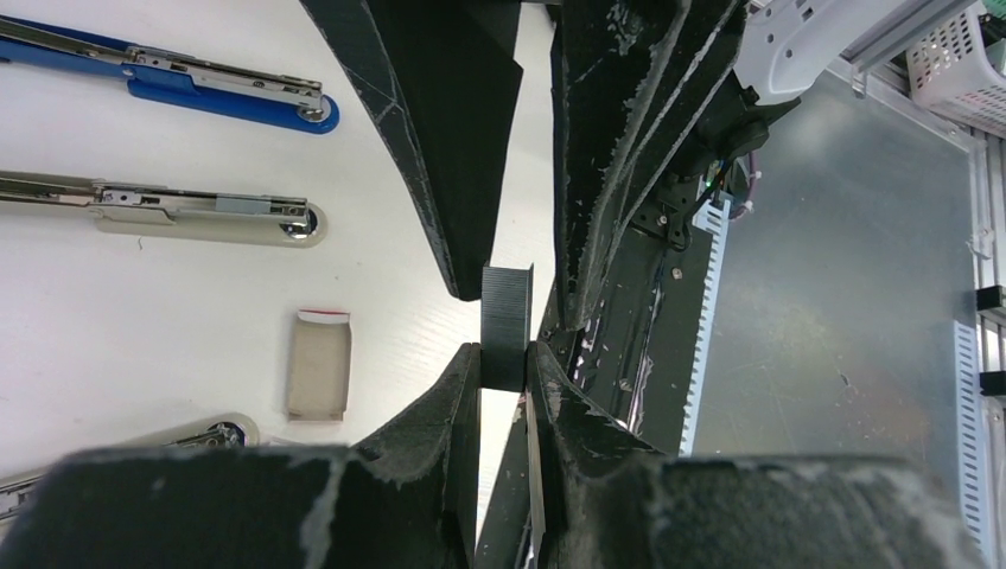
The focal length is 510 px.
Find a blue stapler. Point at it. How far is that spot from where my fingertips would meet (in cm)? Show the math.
Where the fingertips would meet: pixel (504, 350), depth ≈ 14.9 cm
Blue stapler: pixel (169, 77), depth ≈ 38.2 cm
Ahead = object depth - fingertip depth = 38.2 - 14.9 = 23.3 cm
Right of the fingertips ≈ -25.6 cm
Down from the fingertips ≈ -17.6 cm
Distance = √(ahead² + right² + down²) = √(23.3² + (-25.6)² + (-17.6)²) = 38.8 cm
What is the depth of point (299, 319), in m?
0.383
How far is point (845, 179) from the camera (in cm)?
63.5
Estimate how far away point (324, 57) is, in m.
0.452
